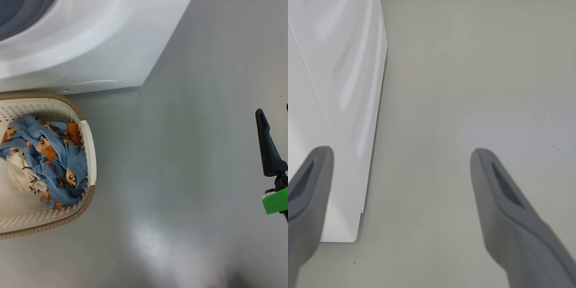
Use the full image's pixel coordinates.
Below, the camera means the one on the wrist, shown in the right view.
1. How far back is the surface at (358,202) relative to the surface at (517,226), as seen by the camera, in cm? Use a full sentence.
The surface at (358,202) is farther from the camera than the surface at (517,226) by 30.6 cm.
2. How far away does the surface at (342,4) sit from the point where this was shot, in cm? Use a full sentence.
From the lens, the surface at (342,4) is about 32.2 cm away.
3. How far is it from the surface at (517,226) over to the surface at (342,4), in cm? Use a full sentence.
The actual distance between the surface at (517,226) and the surface at (342,4) is close to 30.5 cm.
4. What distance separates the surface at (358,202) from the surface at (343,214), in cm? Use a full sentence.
The direct distance between the surface at (358,202) and the surface at (343,214) works out to 5.3 cm.
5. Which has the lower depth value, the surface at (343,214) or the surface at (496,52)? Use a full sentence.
Between the surface at (343,214) and the surface at (496,52), the one more in the foreground is the surface at (343,214).
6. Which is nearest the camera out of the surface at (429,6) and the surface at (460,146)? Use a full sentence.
Between the surface at (460,146) and the surface at (429,6), the nearer to the camera turns out to be the surface at (460,146).
